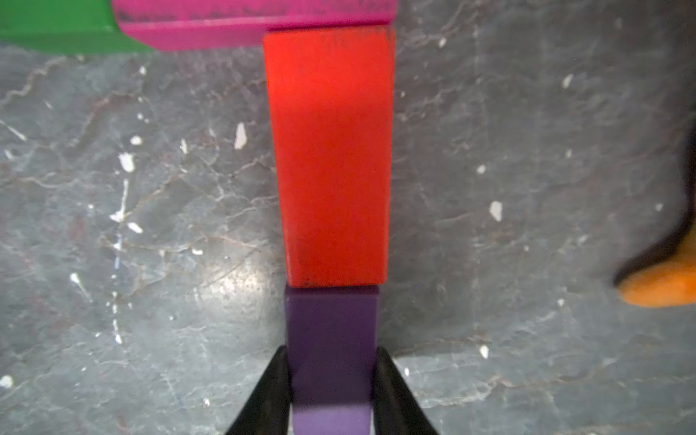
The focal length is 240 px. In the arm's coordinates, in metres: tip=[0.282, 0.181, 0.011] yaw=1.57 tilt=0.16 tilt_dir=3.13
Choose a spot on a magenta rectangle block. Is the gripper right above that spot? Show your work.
Magenta rectangle block: pixel (170, 24)
Where the gripper would land: (338, 357)
Gap right in the image ≈ -0.037 m
Gap up in the image ≈ 0.099 m
Image right, in the arm's axes = (cos(yaw), sin(yaw)) = (cos(1.57), sin(1.57)) = (0.001, 1.000)
Image up, in the arm's axes = (-sin(yaw), cos(yaw)) = (-1.000, 0.001)
Move = gap right × image right + gap up × image up = -0.037 × (0.001, 1.000) + 0.099 × (-1.000, 0.001) = (-0.099, -0.037) m
Goal = tip + move = (0.282, 0.181) + (-0.099, -0.037) = (0.183, 0.144) m
Length of the move = √((-0.099)² + (-0.037)²) = 0.106 m
Lined up (within 0.02 m)? 0.106 ≥ 0.02, so no
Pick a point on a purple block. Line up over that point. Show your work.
Purple block: pixel (330, 314)
Where the gripper would land: (338, 357)
Gap right in the image ≈ -0.003 m
Gap up in the image ≈ 0.029 m
Image right, in the arm's axes = (cos(yaw), sin(yaw)) = (cos(1.57), sin(1.57)) = (0.001, 1.000)
Image up, in the arm's axes = (-sin(yaw), cos(yaw)) = (-1.000, 0.001)
Move = gap right × image right + gap up × image up = -0.003 × (0.001, 1.000) + 0.029 × (-1.000, 0.001) = (-0.029, -0.003) m
Goal = tip + move = (0.282, 0.181) + (-0.029, -0.003) = (0.253, 0.178) m
Length of the move = √((-0.029)² + (-0.003)²) = 0.029 m
Lined up before moving (within 0.02 m)? 0.029 ≥ 0.02, so no
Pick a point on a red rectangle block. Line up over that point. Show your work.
Red rectangle block: pixel (334, 219)
Where the gripper would land: (338, 357)
Gap right in the image ≈ -0.001 m
Gap up in the image ≈ 0.057 m
Image right, in the arm's axes = (cos(yaw), sin(yaw)) = (cos(1.57), sin(1.57)) = (0.001, 1.000)
Image up, in the arm's axes = (-sin(yaw), cos(yaw)) = (-1.000, 0.001)
Move = gap right × image right + gap up × image up = -0.001 × (0.001, 1.000) + 0.057 × (-1.000, 0.001) = (-0.057, -0.001) m
Goal = tip + move = (0.282, 0.181) + (-0.057, -0.001) = (0.225, 0.180) m
Length of the move = √((-0.057)² + (-0.001)²) = 0.057 m
Lined up before moving (within 0.02 m)? 0.057 ≥ 0.02, so no
